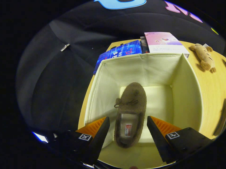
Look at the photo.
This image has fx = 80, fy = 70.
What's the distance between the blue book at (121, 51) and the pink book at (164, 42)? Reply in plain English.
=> The blue book at (121, 51) and the pink book at (164, 42) are 20.5 centimeters apart.
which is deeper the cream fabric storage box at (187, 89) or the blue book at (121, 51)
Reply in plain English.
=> Of the two, the cream fabric storage box at (187, 89) and the blue book at (121, 51), the farther is the blue book.
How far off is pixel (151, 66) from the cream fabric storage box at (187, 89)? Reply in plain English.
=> As the crow flies, the cream fabric storage box at (187, 89) to pixel (151, 66) is 10.5 centimeters.
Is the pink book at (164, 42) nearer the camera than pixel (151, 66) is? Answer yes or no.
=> no
